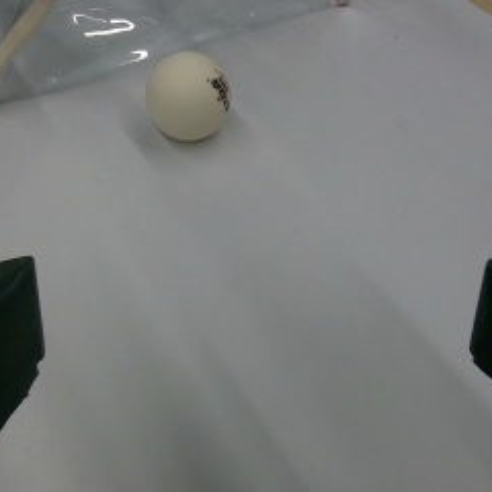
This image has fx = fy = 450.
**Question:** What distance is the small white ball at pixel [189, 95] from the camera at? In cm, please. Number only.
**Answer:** 19.2

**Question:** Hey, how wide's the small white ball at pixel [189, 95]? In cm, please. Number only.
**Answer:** 3.8

